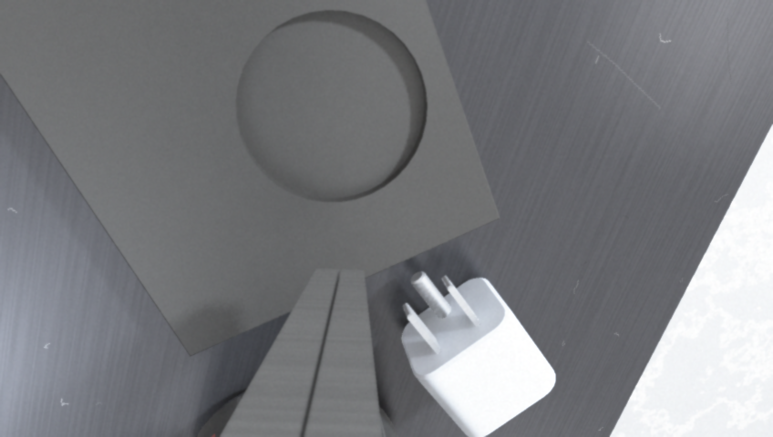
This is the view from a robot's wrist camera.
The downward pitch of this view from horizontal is 67 degrees.
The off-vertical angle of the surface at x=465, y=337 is 0 degrees.
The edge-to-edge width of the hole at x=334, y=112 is 4.6cm.
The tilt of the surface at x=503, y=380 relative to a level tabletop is 0 degrees.
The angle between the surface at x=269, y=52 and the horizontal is 0 degrees.
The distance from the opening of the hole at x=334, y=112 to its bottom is 0.4cm.
